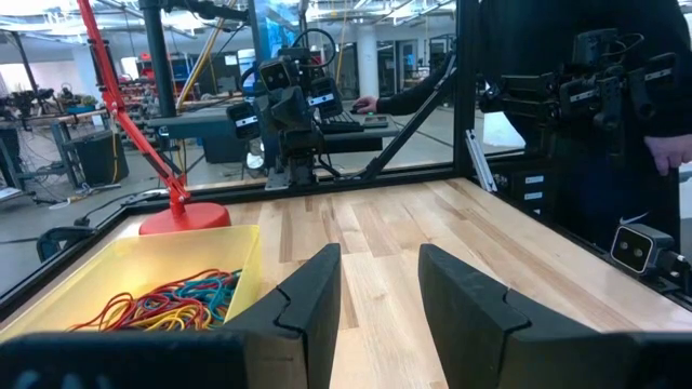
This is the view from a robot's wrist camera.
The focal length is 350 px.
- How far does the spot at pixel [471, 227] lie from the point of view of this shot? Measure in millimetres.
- 432 millimetres.
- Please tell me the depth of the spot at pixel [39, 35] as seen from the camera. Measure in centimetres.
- 306 centimetres.
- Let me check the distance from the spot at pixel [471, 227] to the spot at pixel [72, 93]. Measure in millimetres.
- 4055 millimetres.
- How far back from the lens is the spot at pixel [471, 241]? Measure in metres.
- 0.40 metres.
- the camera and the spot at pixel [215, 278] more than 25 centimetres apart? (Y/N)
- Y.
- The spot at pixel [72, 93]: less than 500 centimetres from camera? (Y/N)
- Y.
